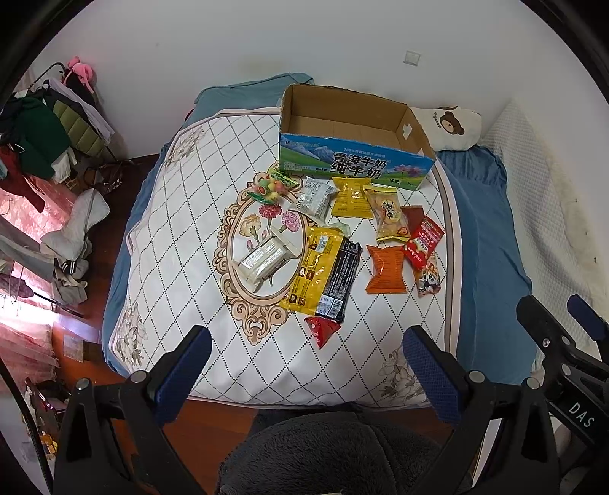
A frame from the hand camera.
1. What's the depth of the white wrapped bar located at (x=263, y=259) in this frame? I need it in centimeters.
39.7 centimeters
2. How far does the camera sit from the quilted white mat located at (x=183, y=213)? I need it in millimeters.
432 millimeters
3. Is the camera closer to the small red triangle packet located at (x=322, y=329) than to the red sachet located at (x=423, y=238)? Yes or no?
yes
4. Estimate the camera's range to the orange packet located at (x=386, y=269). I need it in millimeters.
404 millimeters
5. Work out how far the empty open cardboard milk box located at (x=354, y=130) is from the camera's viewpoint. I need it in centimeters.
51.2 centimeters
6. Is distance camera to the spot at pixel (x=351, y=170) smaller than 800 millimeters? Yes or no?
yes
